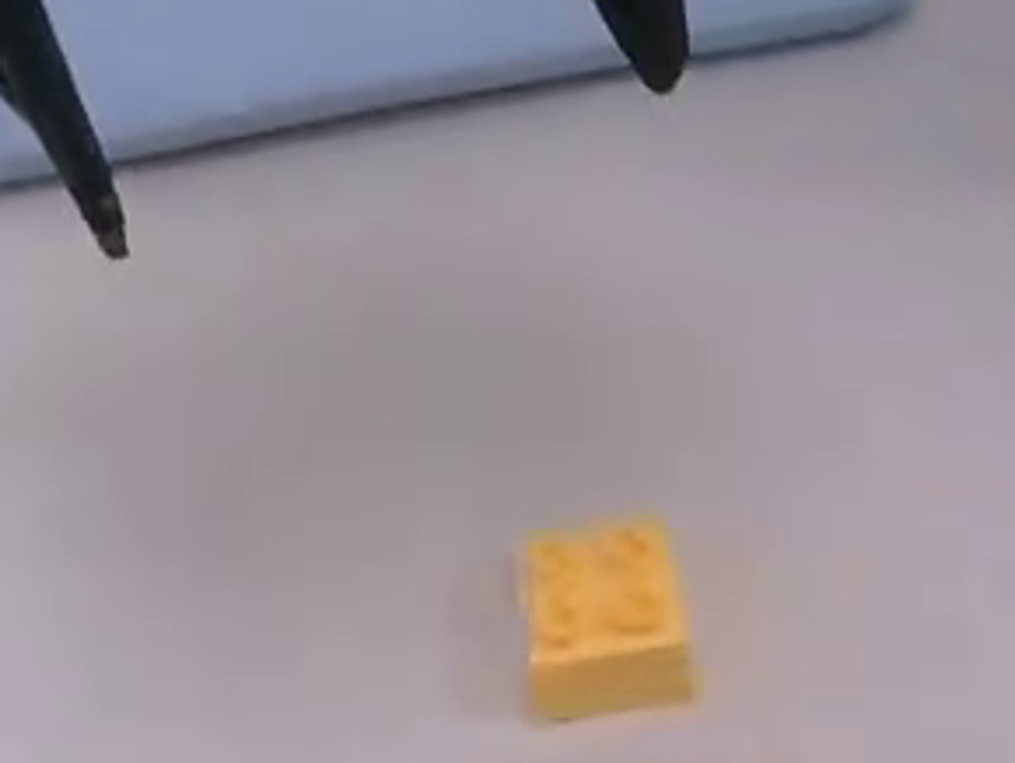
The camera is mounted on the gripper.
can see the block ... yes
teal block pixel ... no teal block visible
